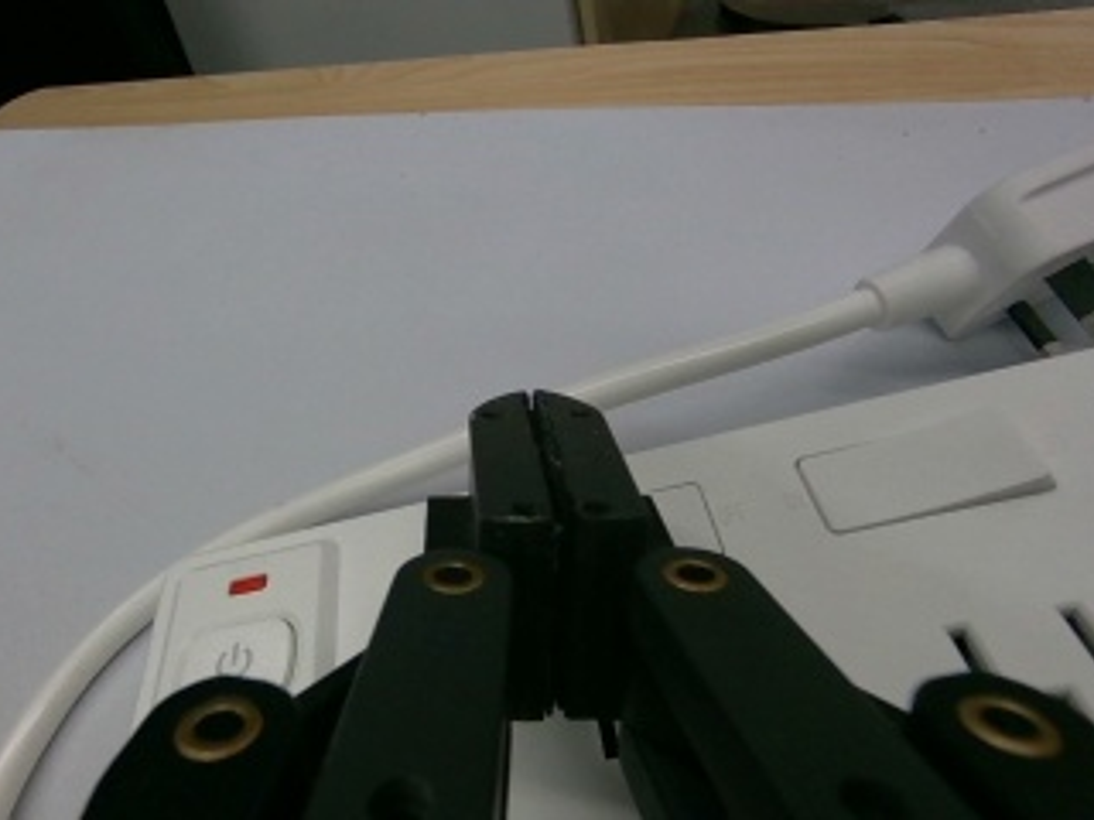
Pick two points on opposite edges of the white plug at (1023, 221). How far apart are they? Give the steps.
Physical span ≈ 1.7 cm
Opposite edges: (1001, 181), (1051, 270)
Apparent span = √((1051 - 1001)² + (270 - 181)²) = 102 px
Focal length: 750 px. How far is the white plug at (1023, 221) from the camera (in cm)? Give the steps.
Depth = focal length · physical span / apparent span = 750 · 1.7 / 102 = 12.5 cm
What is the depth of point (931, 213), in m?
0.175
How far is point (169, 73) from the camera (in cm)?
133.3
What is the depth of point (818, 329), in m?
0.134
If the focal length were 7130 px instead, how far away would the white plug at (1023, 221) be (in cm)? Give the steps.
Depth = focal length · physical span / apparent span = 7130 · 1.7 / 102 = 118.8 cm
